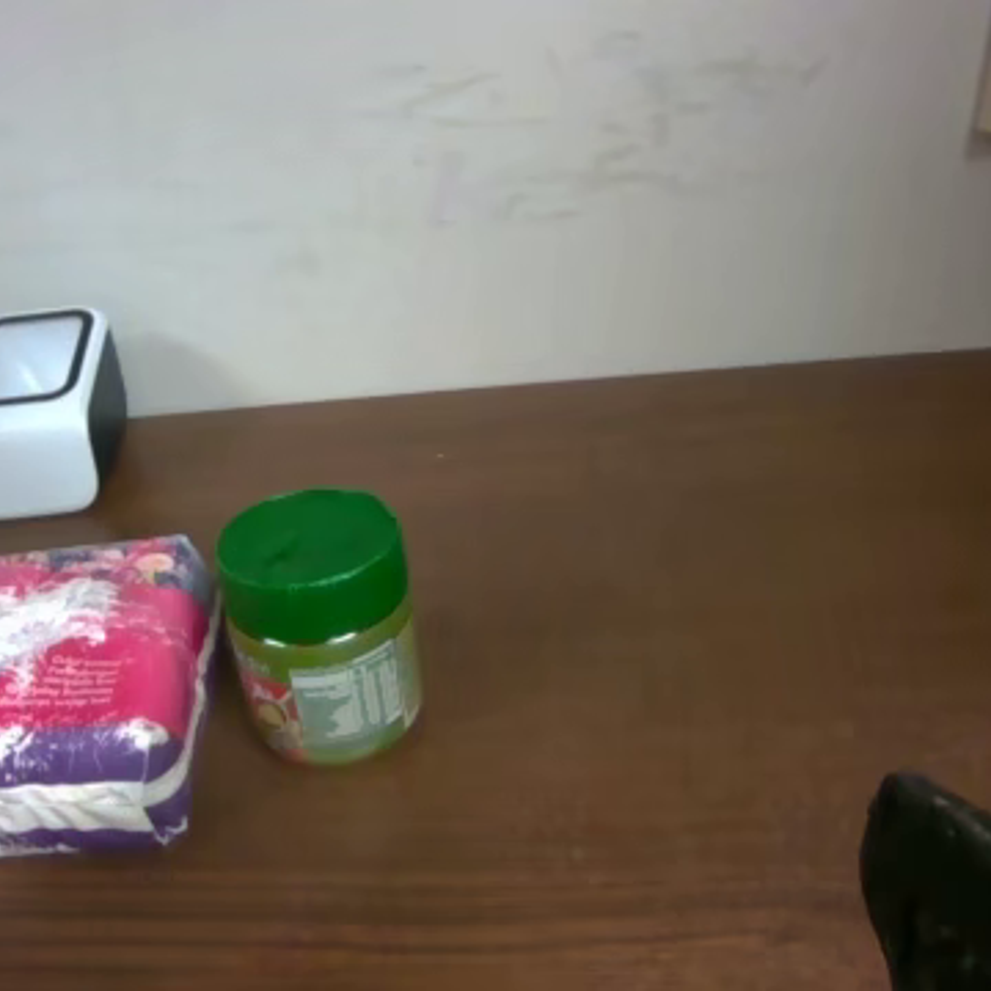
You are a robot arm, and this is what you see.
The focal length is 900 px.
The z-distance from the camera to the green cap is 305 mm.
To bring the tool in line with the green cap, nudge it left.
